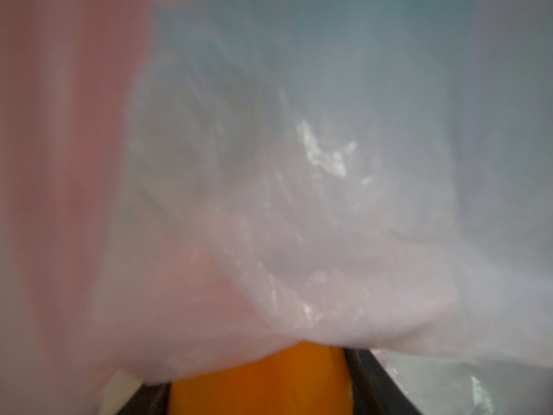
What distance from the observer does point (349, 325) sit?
0.113 meters

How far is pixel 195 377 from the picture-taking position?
68 millimetres

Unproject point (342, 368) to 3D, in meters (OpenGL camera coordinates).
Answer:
(0.021, -0.047, -0.075)

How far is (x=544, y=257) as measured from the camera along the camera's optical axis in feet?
0.384

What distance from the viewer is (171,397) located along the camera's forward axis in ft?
0.206

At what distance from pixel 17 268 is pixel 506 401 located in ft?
0.897

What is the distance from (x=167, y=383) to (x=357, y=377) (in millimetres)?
56

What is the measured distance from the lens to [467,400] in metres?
0.119

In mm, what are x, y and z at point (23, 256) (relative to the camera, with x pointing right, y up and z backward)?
(-157, -28, -139)

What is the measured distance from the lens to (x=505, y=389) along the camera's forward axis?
117 millimetres

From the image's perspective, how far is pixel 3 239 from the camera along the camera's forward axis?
138 mm

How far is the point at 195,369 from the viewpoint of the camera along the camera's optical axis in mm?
70

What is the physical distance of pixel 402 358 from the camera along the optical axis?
124 millimetres

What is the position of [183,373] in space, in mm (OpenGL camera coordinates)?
(-28, -46, -70)
